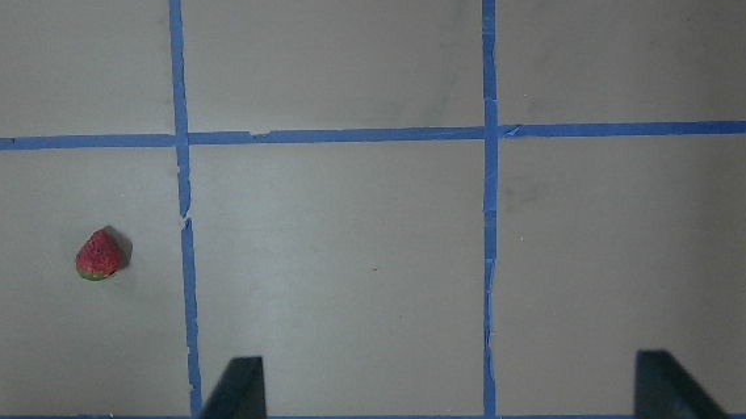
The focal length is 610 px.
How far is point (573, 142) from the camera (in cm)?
47.4
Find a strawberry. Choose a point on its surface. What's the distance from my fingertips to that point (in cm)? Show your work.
Where the fingertips would meet: at (446, 368), depth ≈ 16.0 cm
Strawberry: at (99, 258), depth ≈ 46.9 cm
Forward = object depth - fingertip depth = 46.9 - 16.0 = 30.9 cm
Right of the fingertips ≈ -24.3 cm
Down from the fingertips ≈ 2.6 cm
Straight-line distance = √(forward² + right² + down²) = √(30.9² + (-24.3)² + 2.6²) = 39.4 cm
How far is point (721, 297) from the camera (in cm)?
48.2
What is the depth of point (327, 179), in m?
0.482
